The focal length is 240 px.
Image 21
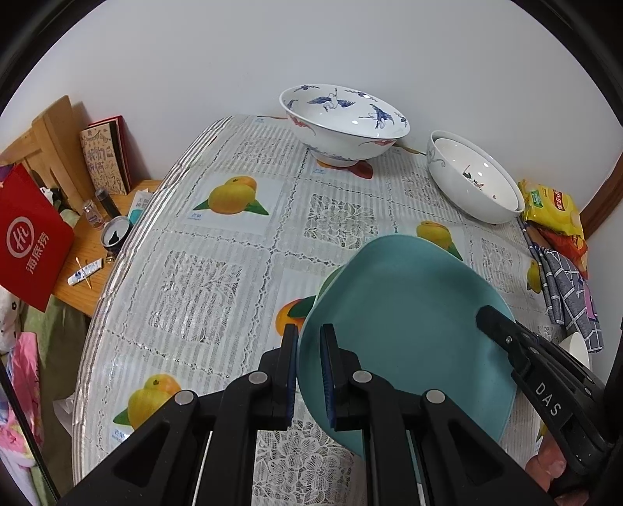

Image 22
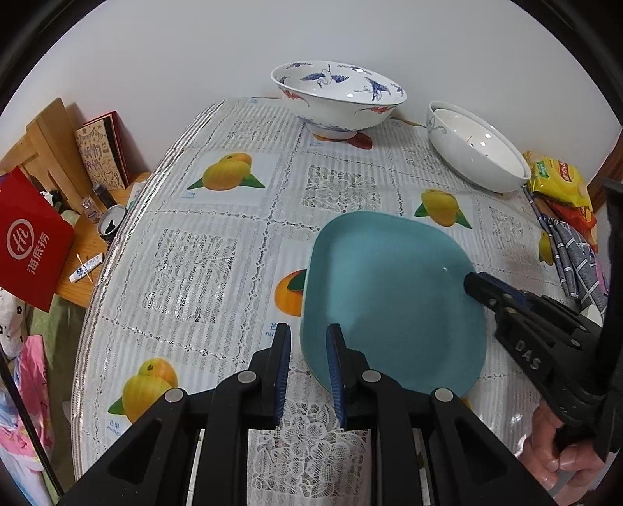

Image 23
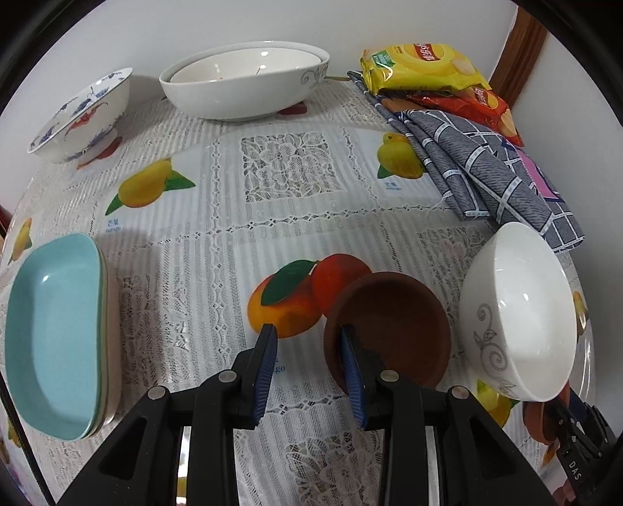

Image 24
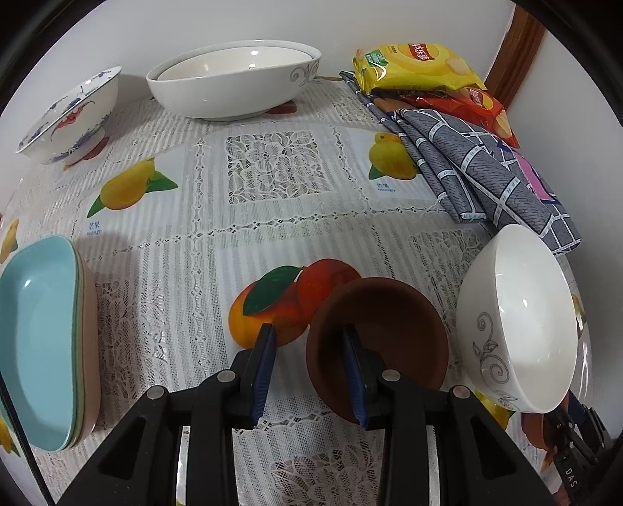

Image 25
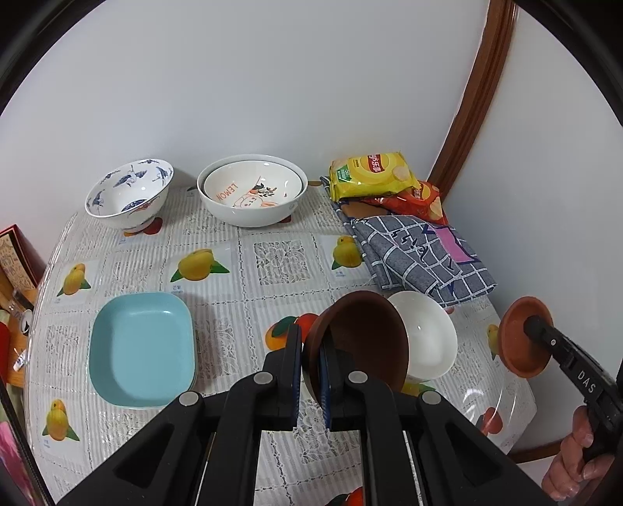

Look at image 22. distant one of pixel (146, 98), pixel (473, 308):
pixel (146, 98)
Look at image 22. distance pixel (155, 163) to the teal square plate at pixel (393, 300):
0.623 metres
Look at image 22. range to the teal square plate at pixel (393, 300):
0.163 metres
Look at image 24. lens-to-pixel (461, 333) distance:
0.112 metres
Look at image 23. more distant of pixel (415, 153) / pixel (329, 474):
pixel (415, 153)
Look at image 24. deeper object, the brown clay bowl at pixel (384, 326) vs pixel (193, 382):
the brown clay bowl at pixel (384, 326)
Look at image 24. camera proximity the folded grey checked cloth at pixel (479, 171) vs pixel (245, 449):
pixel (245, 449)
